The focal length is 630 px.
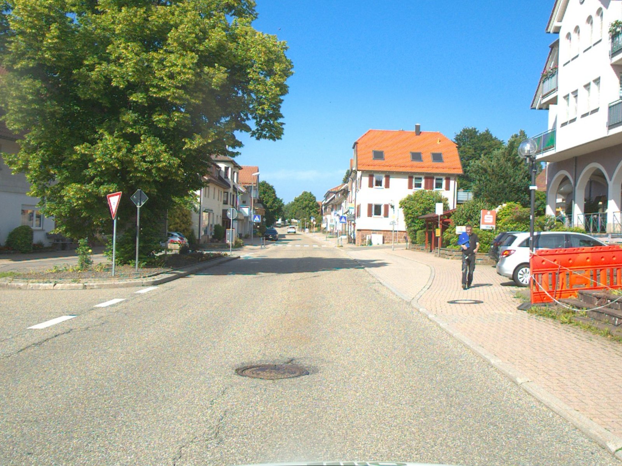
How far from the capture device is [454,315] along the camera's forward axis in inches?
476

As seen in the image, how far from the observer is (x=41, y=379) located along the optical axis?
6.75 m

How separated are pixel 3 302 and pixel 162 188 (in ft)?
28.3

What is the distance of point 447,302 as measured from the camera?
47.3 ft

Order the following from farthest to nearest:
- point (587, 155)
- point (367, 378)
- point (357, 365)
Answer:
point (587, 155) > point (357, 365) > point (367, 378)

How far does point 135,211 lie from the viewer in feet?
71.4

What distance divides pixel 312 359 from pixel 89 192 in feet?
44.4

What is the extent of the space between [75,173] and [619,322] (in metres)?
18.7

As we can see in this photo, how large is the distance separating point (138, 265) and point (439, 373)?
51.2ft

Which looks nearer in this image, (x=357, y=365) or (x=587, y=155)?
(x=357, y=365)

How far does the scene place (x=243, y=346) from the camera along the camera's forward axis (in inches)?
341

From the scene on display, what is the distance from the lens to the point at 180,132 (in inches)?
784

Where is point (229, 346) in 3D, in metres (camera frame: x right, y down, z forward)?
(-1.12, 1.49, 8.62)

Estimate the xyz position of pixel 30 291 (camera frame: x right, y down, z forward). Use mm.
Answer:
(-7589, 1521, 17143)

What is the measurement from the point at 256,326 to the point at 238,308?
261 cm

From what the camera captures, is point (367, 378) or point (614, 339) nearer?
point (367, 378)

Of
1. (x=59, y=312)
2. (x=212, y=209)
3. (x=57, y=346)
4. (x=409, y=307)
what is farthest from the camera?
(x=212, y=209)

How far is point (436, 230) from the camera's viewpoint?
45688 millimetres

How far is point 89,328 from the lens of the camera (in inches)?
403

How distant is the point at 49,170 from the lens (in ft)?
71.9

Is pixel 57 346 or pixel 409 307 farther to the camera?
pixel 409 307

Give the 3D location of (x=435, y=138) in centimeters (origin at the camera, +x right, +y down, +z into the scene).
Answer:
(1368, -994, 6842)

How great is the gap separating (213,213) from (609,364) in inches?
2224
